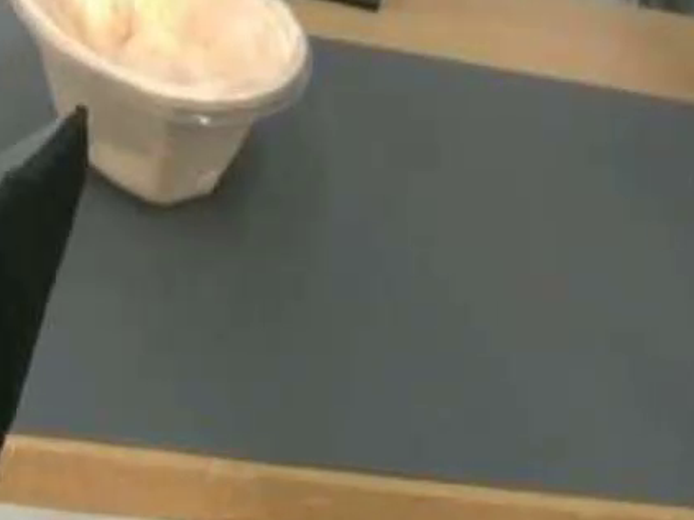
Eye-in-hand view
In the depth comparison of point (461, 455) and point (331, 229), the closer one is point (461, 455).
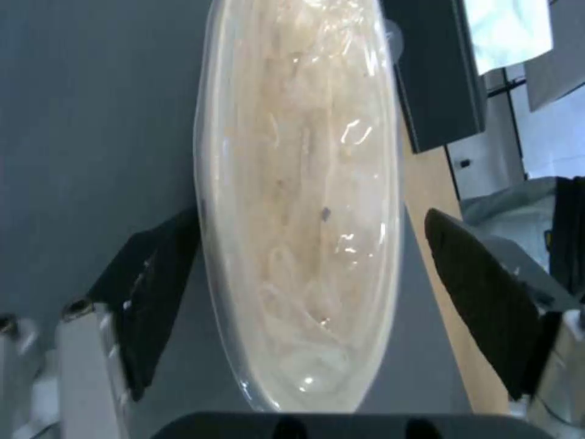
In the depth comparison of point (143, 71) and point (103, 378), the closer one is point (103, 378).
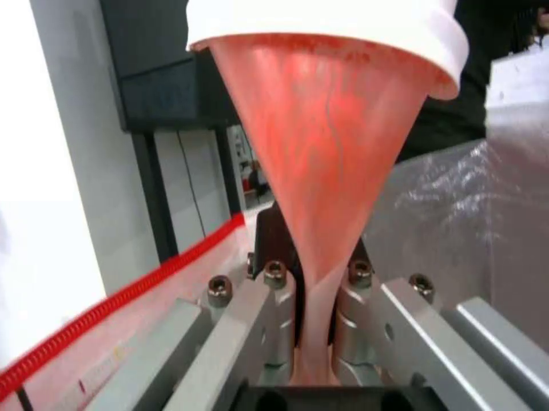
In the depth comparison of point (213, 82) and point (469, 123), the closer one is point (469, 123).
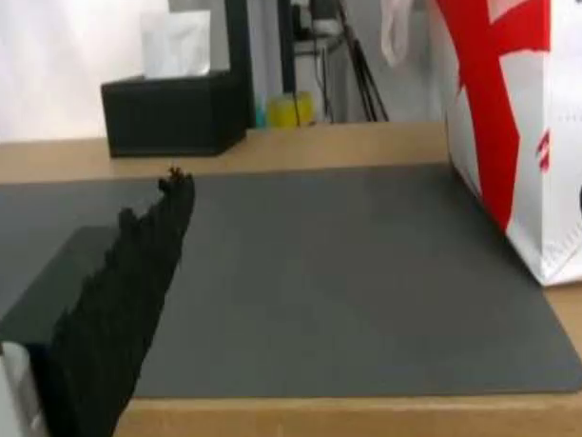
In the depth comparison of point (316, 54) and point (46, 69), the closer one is point (46, 69).
